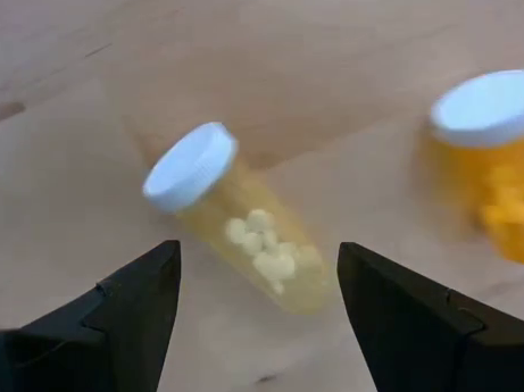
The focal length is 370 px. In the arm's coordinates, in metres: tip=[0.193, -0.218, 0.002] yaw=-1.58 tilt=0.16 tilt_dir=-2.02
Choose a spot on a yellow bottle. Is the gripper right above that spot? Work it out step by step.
Yellow bottle: at (242, 219)
Spot straight below the gripper: (259, 239)
Offset right in the image ≈ -0.005 m
Offset up in the image ≈ 0.006 m
Image right, in the arm's axes = (cos(yaw), sin(yaw)) = (cos(-1.58), sin(-1.58)) = (-0.009, -1.000)
Image up, in the arm's axes = (-sin(yaw), cos(yaw)) = (1.000, -0.009)
Move = offset right × image right + offset up × image up = -0.005 × (-0.009, -1.000) + 0.006 × (1.000, -0.009) = (0.006, 0.005) m
New position = tip + move = (0.193, -0.218) + (0.006, 0.005) = (0.199, -0.213) m
Distance to move = √(0.006² + 0.005²) = 0.008 m
Lined up (within 0.02 m)? 0.008 < 0.02, so yes
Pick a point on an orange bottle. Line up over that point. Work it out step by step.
Orange bottle: at (504, 164)
Spot straight below the gripper: (259, 239)
Offset right in the image ≈ 0.075 m
Offset up in the image ≈ 0.024 m
Image right, in the arm's axes = (cos(yaw), sin(yaw)) = (cos(-1.58), sin(-1.58)) = (-0.009, -1.000)
Image up, in the arm's axes = (-sin(yaw), cos(yaw)) = (1.000, -0.009)
Move = offset right × image right + offset up × image up = 0.075 × (-0.009, -1.000) + 0.024 × (1.000, -0.009) = (0.023, -0.075) m
New position = tip + move = (0.193, -0.218) + (0.023, -0.075) = (0.216, -0.293) m
Distance to move = √(0.023² + (-0.075)²) = 0.078 m
Lined up before moving (within 0.02 m)? 0.078 ≥ 0.02, so no
